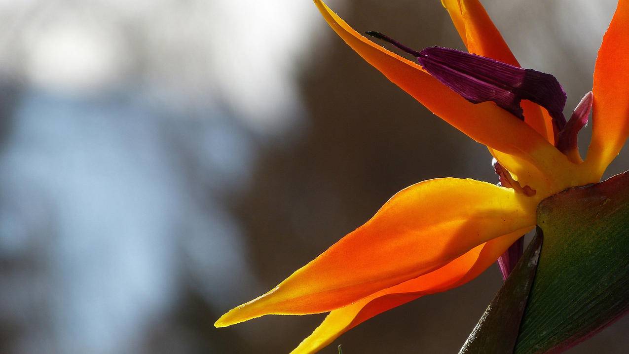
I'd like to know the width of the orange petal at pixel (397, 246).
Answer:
roughly 2.0 centimetres
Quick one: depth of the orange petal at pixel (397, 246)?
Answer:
roughly 23.0 centimetres
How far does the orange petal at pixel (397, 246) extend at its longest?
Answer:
roughly 9.2 centimetres
